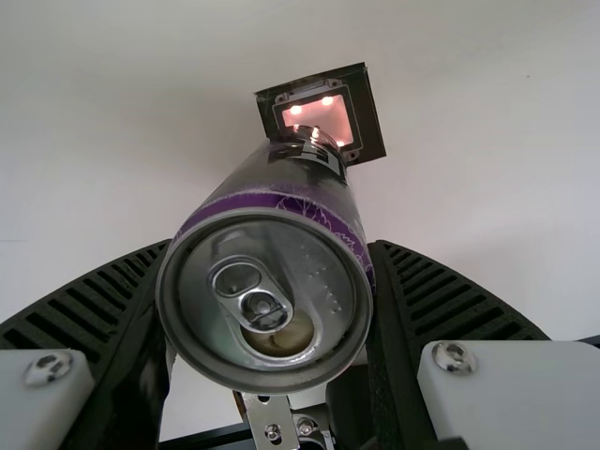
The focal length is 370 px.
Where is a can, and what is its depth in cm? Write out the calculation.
Pixel: (265, 286)
Edge pixels: (157, 296), (364, 240)
Size in pixels = √((364 − 157)² + (296 − 240)²) = 214 px
Actual size ≈ 5.5 cm
Depth = focal length × actual size ÷ size in pixels = 370 × 5.5 ÷ 214 = 9.5 cm
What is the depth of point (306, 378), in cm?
10.1
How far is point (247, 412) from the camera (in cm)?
27.4
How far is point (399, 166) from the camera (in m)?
0.23
